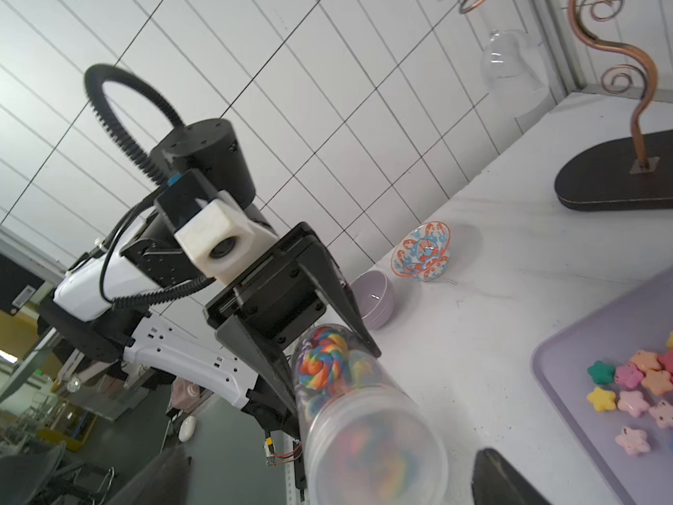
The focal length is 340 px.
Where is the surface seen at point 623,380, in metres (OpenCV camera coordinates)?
(0.288, 0.120, 0.347)

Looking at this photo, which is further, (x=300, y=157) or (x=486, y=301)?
(x=300, y=157)

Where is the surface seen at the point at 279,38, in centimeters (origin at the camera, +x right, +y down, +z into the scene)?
(-10.2, -35.1, 62.6)

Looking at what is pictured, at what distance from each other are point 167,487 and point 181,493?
1.1cm

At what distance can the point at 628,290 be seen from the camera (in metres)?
0.411

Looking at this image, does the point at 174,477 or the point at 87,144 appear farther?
the point at 87,144

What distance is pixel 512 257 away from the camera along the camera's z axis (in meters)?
0.554

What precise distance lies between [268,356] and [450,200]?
62.7cm

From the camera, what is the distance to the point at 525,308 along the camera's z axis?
0.484 meters

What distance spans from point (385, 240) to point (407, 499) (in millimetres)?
722

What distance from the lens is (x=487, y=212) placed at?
2.174 feet

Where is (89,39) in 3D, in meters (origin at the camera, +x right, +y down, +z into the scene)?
(-0.409, -0.327, 0.576)

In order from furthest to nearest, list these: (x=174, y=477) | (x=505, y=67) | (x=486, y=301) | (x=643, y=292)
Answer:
(x=486, y=301) → (x=505, y=67) → (x=643, y=292) → (x=174, y=477)

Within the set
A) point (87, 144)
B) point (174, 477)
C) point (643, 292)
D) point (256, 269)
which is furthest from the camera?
point (87, 144)

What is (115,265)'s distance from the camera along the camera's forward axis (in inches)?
14.86

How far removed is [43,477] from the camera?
193.5 centimetres

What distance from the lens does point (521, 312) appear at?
483 mm

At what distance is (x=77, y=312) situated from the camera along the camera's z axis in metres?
0.430

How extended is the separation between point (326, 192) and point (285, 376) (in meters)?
0.555

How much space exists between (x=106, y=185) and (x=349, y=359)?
0.693 metres

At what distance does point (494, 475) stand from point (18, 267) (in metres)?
0.994

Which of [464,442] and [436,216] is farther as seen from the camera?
[436,216]

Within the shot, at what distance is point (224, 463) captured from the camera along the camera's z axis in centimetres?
71.6
